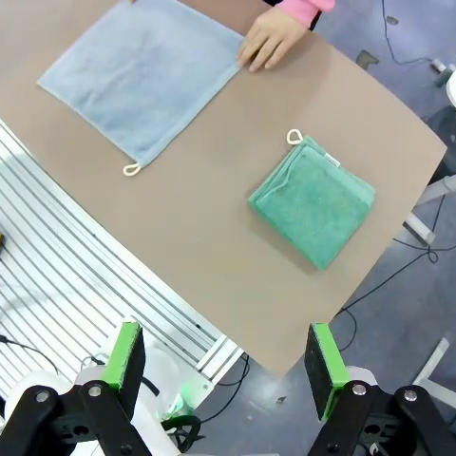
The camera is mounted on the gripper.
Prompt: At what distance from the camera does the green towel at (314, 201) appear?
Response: about 58.6 cm

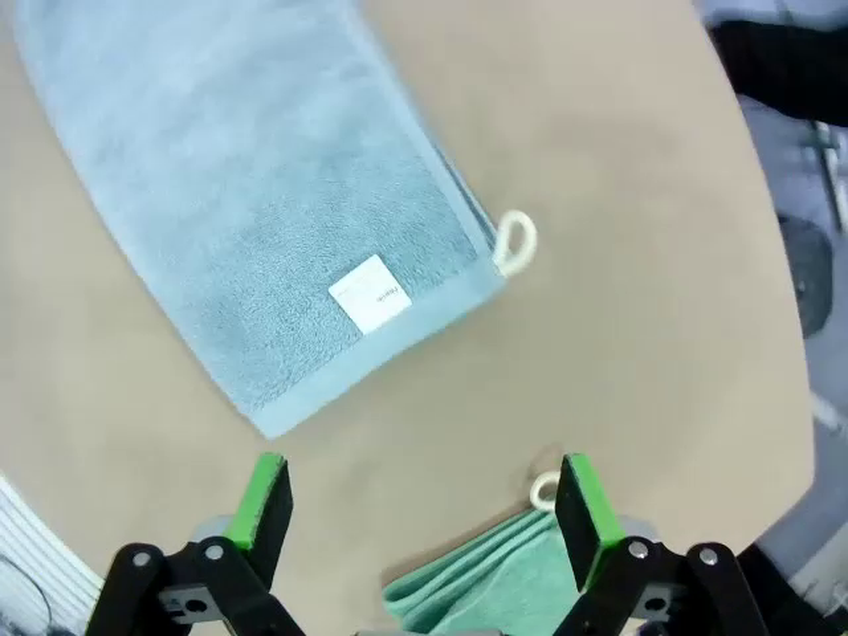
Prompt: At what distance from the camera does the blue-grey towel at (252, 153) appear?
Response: about 22.3 cm

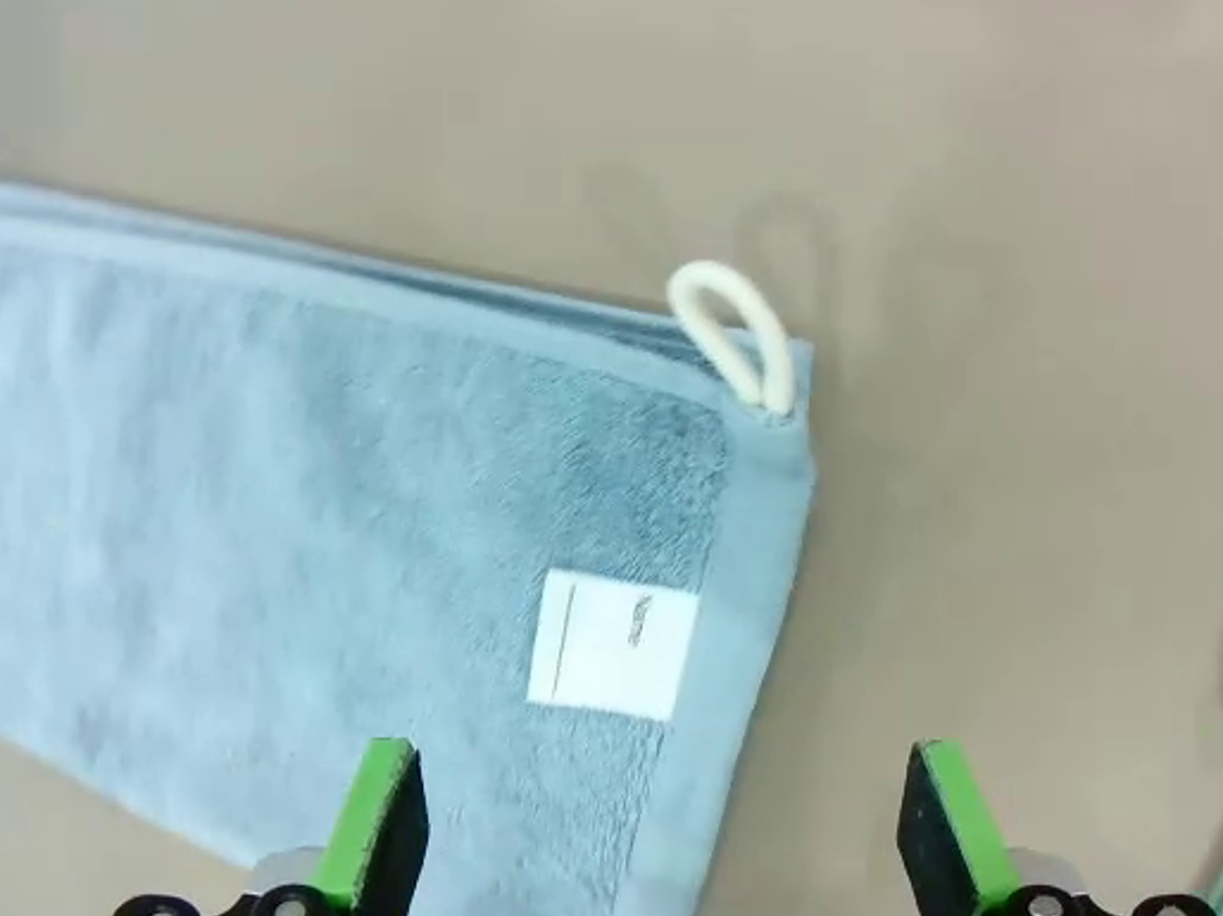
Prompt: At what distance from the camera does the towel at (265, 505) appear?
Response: about 19.8 cm

